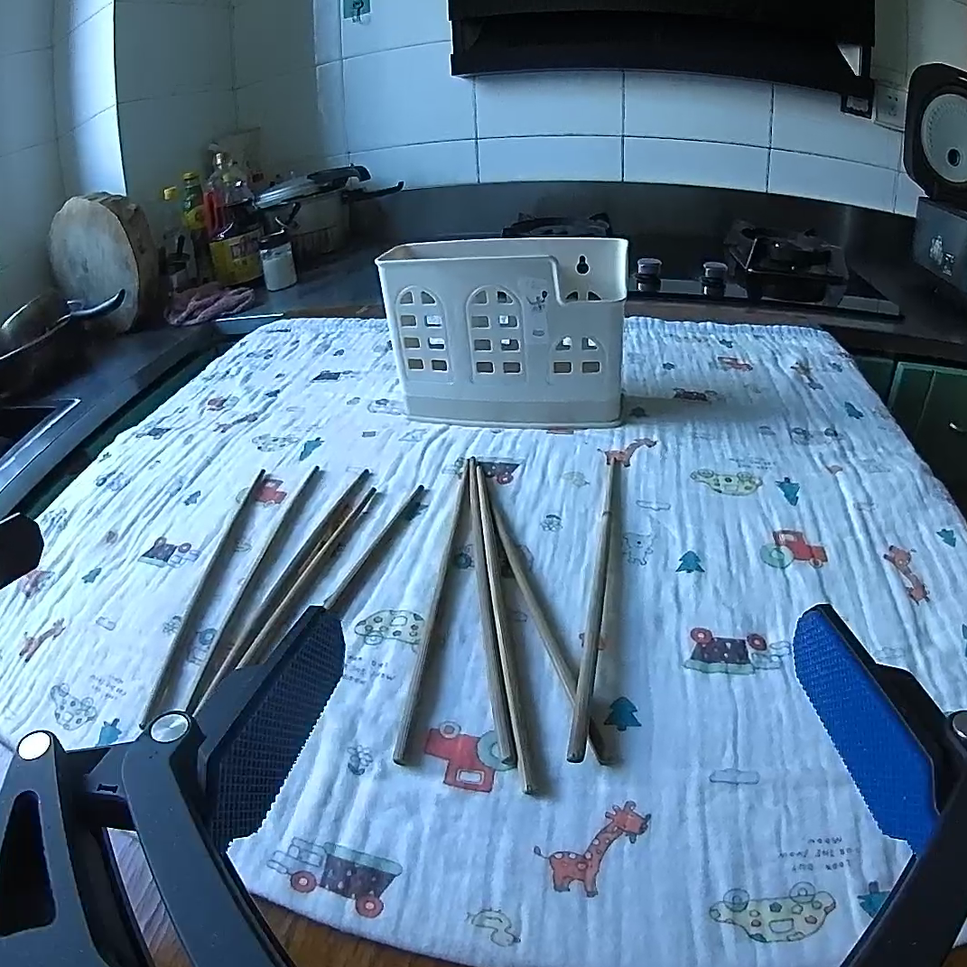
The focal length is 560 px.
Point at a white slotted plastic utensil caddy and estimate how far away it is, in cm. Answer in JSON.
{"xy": [502, 328], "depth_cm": 41.6}
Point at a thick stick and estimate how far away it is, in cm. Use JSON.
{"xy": [437, 592], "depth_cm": 29.8}
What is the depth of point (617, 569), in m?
0.321
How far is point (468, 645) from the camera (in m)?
0.276
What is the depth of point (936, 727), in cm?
6.3
